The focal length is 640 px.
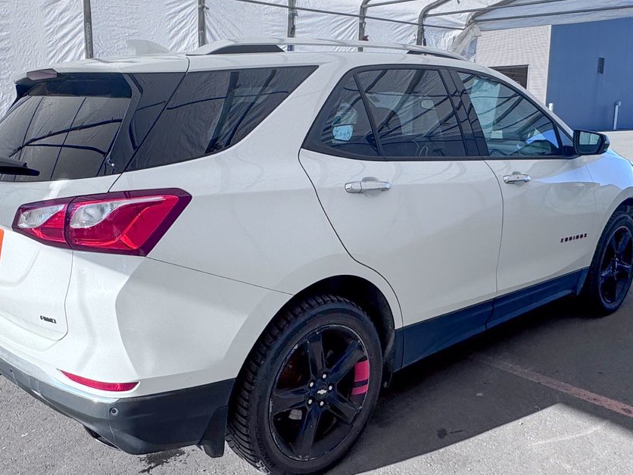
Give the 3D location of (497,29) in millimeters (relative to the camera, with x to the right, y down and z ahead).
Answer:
(2949, -3402, 10609)

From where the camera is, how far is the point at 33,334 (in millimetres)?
2215

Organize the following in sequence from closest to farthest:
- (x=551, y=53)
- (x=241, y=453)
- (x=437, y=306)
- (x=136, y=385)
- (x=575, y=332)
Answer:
(x=136, y=385)
(x=241, y=453)
(x=437, y=306)
(x=575, y=332)
(x=551, y=53)

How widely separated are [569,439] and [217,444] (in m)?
1.70

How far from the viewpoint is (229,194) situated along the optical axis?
222cm

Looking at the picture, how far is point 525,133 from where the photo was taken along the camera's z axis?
3.76 meters

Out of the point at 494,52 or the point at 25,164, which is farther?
the point at 494,52

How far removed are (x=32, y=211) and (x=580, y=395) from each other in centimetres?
287

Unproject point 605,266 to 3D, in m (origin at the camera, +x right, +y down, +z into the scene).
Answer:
(2.02, 0.20, 4.52)

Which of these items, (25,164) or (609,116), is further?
(609,116)

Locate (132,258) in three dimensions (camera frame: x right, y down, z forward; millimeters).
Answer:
(-582, 67, 2004)

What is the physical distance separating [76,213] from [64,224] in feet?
0.18

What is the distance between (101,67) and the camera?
7.86ft

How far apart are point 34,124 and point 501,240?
2317 mm

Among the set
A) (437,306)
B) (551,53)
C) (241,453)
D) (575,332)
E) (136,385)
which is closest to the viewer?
(136,385)

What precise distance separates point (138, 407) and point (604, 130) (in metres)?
34.1

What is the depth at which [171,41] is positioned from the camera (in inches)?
278

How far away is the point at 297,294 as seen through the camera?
2.44 m

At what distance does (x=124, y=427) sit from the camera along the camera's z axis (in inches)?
81.8

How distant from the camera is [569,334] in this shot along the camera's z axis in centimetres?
432

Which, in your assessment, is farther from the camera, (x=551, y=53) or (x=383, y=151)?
(x=551, y=53)

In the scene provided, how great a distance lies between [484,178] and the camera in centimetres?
326

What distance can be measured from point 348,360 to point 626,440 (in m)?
1.41
